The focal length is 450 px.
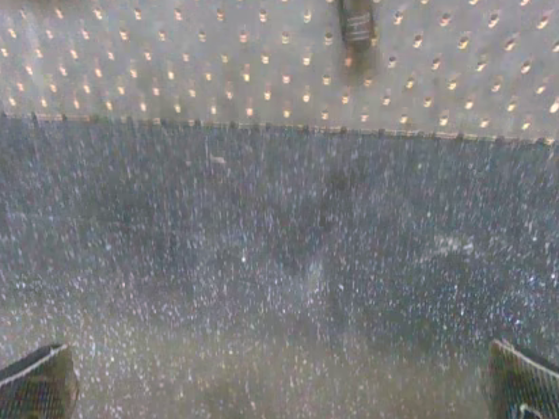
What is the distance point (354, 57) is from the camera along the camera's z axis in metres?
0.27

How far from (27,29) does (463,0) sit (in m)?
0.27

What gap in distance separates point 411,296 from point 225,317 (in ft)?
0.31

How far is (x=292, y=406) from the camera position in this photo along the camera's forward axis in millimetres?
191

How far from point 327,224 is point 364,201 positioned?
0.03 m

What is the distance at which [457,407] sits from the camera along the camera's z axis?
0.19m

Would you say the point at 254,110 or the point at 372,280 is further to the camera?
the point at 254,110

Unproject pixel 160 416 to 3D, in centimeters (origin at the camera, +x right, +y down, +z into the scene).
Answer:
(-5.1, 9.0, 19.0)

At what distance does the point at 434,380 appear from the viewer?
19.5cm

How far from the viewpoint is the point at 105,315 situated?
0.22m

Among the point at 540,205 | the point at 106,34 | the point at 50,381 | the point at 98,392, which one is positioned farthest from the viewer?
the point at 106,34

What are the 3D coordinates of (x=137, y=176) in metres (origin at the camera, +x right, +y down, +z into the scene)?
(-0.092, -0.021, 0.289)

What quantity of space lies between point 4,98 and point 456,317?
1.121ft

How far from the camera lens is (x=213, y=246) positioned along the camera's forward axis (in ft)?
0.82

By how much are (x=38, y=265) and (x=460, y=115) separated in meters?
0.27

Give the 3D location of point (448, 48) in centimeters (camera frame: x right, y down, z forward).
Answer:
(9.8, -9.4, 25.8)

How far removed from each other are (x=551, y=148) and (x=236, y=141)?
0.677 feet

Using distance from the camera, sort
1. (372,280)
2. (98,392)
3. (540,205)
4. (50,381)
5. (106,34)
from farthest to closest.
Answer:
(106,34)
(540,205)
(372,280)
(98,392)
(50,381)

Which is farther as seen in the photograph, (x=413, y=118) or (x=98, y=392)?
(x=413, y=118)

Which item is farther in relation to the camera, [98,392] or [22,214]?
[22,214]

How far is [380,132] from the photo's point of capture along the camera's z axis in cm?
30.3

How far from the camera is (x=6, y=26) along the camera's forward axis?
0.951ft

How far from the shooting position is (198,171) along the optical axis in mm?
289
